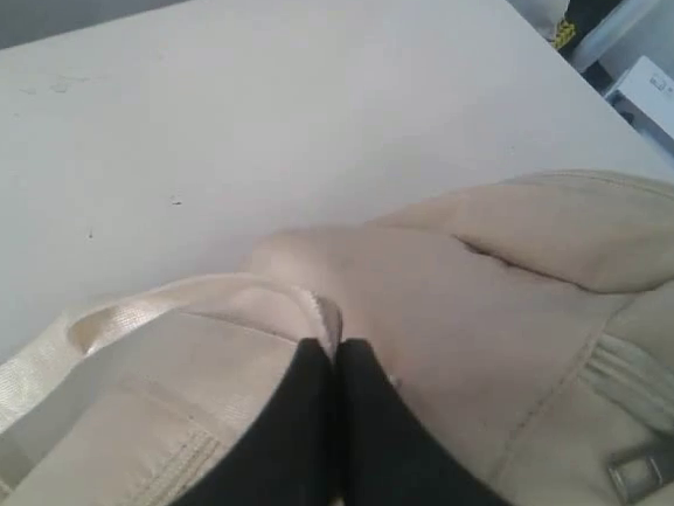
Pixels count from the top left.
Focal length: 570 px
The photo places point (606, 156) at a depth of 0.51 m.
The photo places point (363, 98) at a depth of 0.44 m.
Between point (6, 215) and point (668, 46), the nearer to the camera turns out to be point (6, 215).
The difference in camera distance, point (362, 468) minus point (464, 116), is -0.40 m.
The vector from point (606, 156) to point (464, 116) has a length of 0.14 m.
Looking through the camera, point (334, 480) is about 0.10 m away.
